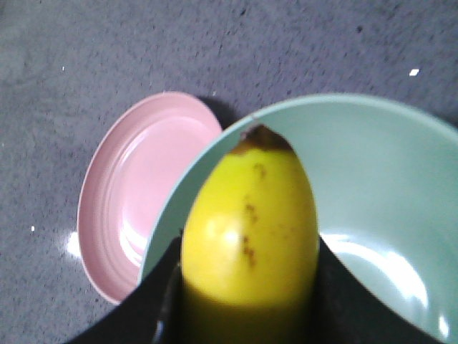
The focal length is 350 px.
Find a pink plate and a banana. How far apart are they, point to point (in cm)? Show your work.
Pink plate: at (142, 157), depth: about 37.5 cm
Banana: at (250, 244), depth: about 7.6 cm
Offset in the image plane: about 10.3 cm
Depth offset = 37.5 - 7.6 = 29.9 cm
Straight-line distance = sqrt(offset in the image plane^2 + depth offset^2) = sqrt(10.3^2 + 29.9^2) = 31.6 cm
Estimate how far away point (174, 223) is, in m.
0.221
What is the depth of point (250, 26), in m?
0.349
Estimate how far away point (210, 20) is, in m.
0.386
